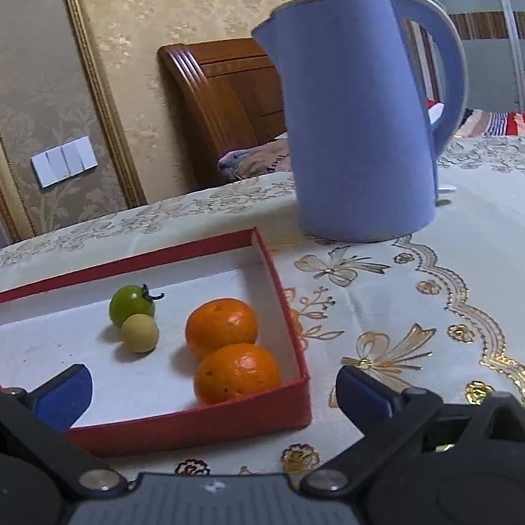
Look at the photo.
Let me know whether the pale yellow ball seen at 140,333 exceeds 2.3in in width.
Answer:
no
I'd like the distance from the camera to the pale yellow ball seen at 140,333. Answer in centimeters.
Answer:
~26.3cm
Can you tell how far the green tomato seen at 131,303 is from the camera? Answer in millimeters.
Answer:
~285mm
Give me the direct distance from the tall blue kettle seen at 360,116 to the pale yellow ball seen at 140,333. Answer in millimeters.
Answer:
~253mm
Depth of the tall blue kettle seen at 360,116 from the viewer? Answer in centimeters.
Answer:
~29.9cm
